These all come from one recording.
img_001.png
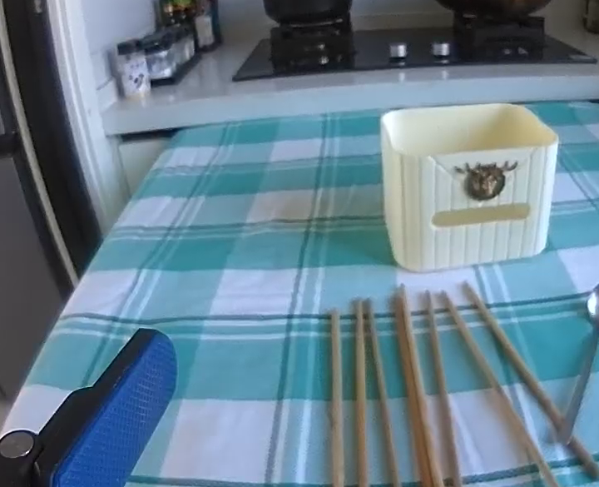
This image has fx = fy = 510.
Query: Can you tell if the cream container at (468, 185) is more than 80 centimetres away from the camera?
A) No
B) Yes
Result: A
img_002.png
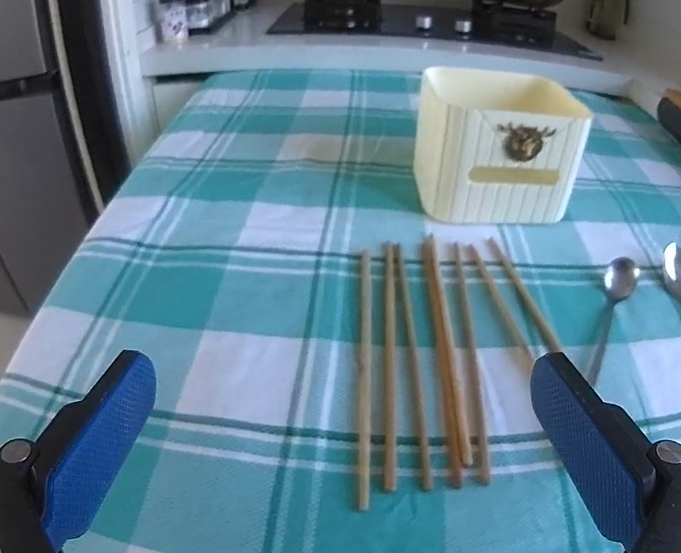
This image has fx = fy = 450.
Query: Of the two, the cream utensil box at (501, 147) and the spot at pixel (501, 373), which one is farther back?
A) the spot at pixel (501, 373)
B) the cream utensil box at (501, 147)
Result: B
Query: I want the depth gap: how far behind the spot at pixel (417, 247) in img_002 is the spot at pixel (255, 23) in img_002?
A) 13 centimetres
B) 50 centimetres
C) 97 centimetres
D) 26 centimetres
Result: B
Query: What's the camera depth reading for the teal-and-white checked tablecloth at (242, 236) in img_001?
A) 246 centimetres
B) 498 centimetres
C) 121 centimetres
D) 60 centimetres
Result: D
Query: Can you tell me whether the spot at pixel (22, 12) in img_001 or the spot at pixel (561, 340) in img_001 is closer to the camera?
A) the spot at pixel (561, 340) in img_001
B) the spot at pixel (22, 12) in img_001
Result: A
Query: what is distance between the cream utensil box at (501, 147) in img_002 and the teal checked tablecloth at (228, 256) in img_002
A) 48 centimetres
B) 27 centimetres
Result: B
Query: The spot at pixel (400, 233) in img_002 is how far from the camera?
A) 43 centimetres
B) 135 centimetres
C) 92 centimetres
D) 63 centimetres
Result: A
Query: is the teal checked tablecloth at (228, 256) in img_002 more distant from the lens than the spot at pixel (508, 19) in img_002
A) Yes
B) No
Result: B
